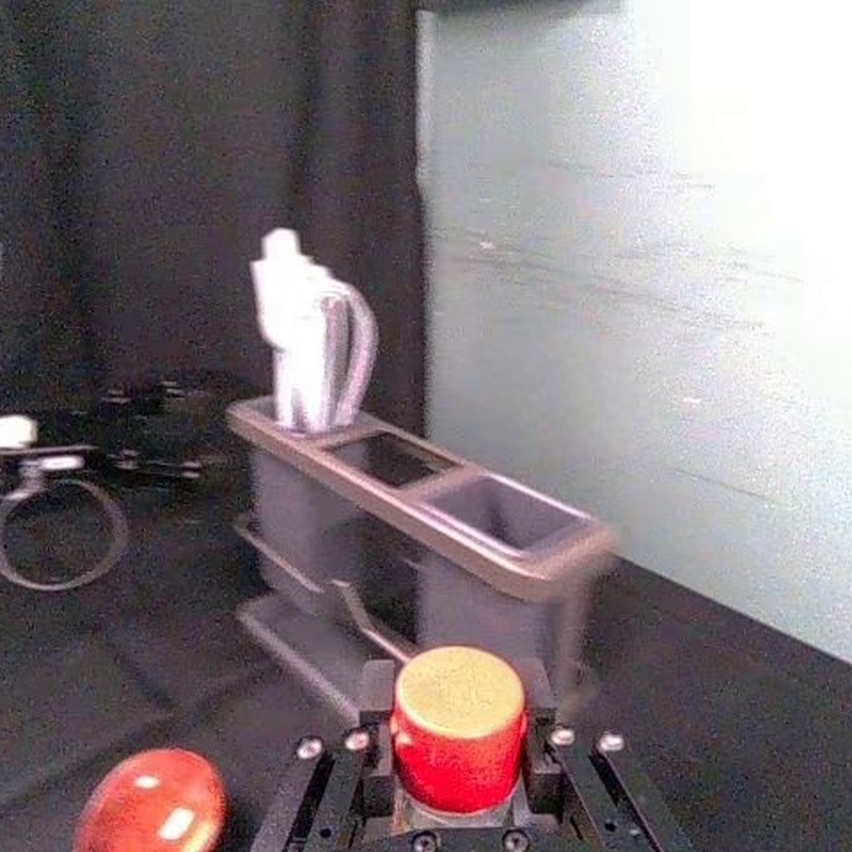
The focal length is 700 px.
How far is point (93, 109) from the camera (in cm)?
80.9
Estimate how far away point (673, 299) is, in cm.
78.9
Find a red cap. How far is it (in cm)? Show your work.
Pixel: (460, 696)
Edge pixels: (391, 729), (524, 729)
Size in pixels = 524 - 391 = 133 px
True size ≈ 2.6 cm
Distance from the camera = focal length · true size / size in pixels = 700 · 2.6 / 133 = 13.7 cm
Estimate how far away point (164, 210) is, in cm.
89.6
